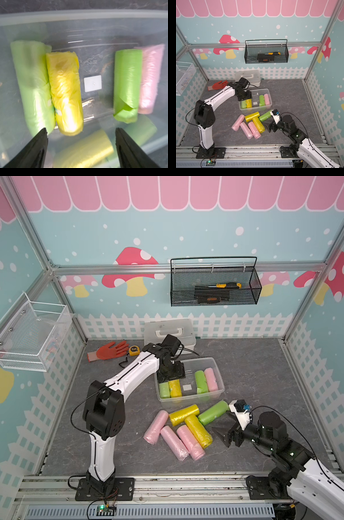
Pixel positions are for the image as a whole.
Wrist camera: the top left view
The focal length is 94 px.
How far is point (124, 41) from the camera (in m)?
0.21
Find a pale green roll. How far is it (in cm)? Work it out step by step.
Pixel: (31, 81)
Edge pixels: (29, 40), (46, 129)
Apparent span = √((46 - 29)² + (129 - 40)²) = 91 px
Physical span ≈ 12.5 cm
Depth = focal length × physical span / apparent span = 94 × 12.5 / 91 = 12.9 cm
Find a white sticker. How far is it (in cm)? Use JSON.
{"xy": [92, 83], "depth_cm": 20.7}
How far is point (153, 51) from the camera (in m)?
0.18
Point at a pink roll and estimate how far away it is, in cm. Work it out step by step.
Pixel: (150, 77)
Edge pixels: (149, 45), (153, 108)
Apparent span = √((153 - 149)² + (108 - 45)²) = 63 px
Physical span ≈ 13.1 cm
Depth = focal length × physical span / apparent span = 94 × 13.1 / 63 = 19.5 cm
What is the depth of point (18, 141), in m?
0.19
